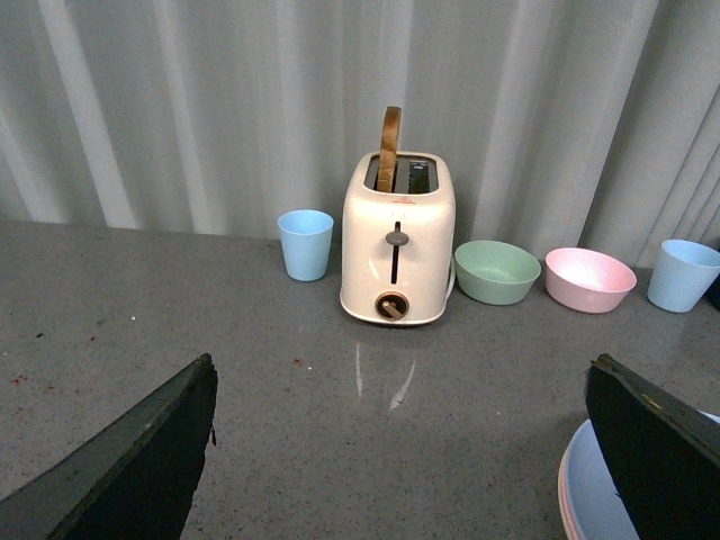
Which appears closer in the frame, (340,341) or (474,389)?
(474,389)

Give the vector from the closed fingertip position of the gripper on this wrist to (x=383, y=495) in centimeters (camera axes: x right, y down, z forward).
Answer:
(1.0, 15.8, 26.5)

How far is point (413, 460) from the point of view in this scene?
0.396 m

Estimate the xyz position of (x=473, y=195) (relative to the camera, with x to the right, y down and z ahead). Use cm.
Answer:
(17.4, -12.5, 68.7)

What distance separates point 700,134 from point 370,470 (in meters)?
0.606

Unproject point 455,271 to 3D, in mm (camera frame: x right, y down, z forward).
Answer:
(140, -7, 662)

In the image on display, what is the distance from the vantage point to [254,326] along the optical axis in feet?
1.814

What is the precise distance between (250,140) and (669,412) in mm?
693

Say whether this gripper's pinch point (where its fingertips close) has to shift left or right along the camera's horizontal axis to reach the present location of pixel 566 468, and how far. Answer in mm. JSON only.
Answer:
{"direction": "right", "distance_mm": 150}

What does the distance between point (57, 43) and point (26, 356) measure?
1.385 feet

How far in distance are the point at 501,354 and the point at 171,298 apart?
0.427 m

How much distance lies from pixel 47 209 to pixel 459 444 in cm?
77.5

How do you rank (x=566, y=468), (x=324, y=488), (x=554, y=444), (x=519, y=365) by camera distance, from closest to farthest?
(x=566, y=468) → (x=324, y=488) → (x=554, y=444) → (x=519, y=365)

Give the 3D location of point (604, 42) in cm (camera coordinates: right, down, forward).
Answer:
(30.0, -28.7, 54.5)

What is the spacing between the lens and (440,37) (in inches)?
23.53

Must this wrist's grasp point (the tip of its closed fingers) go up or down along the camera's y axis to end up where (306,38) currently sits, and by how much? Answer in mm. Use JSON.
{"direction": "up", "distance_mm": 333}

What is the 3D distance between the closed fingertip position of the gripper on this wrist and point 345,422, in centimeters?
35.0

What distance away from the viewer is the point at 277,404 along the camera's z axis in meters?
0.447

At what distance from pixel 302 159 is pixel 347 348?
30.4cm

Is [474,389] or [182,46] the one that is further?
[182,46]

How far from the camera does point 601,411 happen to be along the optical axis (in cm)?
9.4

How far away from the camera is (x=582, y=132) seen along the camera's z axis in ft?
1.982

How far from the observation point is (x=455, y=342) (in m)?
0.541

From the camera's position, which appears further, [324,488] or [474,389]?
[474,389]

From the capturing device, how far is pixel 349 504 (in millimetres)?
359

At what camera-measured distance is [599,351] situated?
1.751ft

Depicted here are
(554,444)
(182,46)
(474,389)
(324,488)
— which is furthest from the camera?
(182,46)
